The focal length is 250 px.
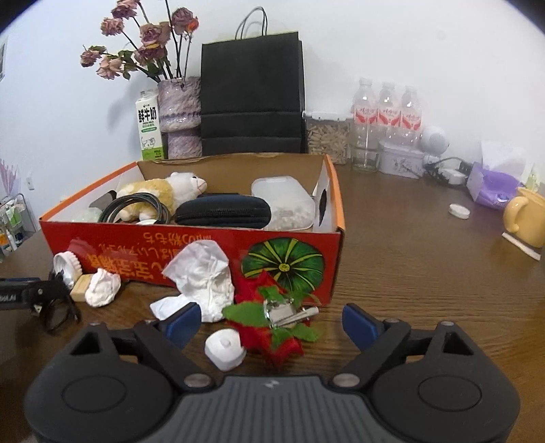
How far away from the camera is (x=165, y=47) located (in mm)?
427

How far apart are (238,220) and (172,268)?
6.4cm

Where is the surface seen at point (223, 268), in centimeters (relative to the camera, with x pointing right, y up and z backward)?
(-3.4, -1.5, -17.2)

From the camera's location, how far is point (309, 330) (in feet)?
0.55

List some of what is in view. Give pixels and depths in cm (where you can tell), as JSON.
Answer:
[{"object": "red cardboard box", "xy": [153, 234], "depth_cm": 17.8}, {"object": "small white cap", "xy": [226, 351], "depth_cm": 15.6}, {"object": "metal clip", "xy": [273, 324], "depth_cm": 14.7}, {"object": "yellow mug", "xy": [525, 218]}]

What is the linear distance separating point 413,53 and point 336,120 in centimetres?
32.9

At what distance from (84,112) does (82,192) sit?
825 mm

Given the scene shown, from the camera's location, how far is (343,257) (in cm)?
25.8

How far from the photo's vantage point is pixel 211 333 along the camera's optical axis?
18.0cm

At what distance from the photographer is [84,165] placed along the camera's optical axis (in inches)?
33.37

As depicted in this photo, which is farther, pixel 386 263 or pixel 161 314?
pixel 386 263

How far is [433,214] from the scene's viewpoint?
34.9 cm

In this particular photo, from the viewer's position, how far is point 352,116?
0.52m

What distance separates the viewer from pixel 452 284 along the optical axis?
0.21 metres

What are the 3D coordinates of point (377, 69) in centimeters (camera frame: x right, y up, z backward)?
(27.3, 46.2, -50.4)

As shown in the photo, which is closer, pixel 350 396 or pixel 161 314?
pixel 350 396

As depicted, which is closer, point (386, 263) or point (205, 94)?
point (386, 263)

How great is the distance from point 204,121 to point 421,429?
2.220 ft
